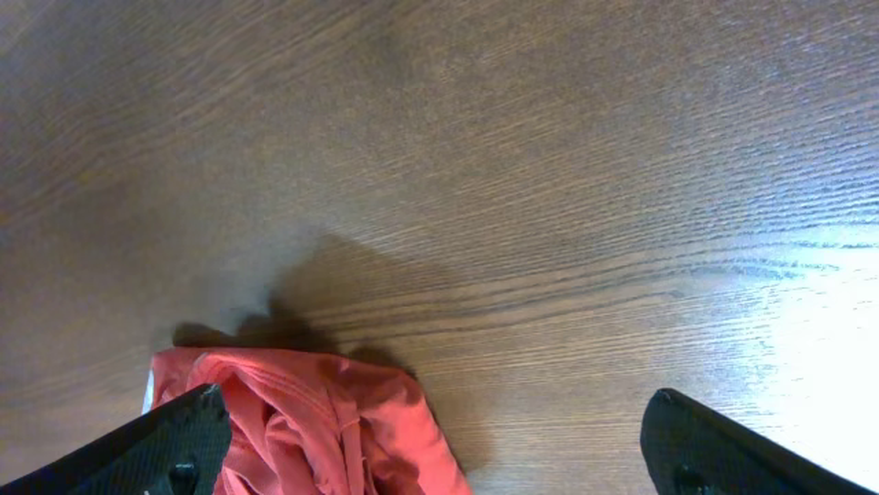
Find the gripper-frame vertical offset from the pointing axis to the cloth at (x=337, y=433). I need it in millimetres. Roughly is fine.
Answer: down by 126
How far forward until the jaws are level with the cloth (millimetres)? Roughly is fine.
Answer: 109
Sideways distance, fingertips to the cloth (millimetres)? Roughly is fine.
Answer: left by 55
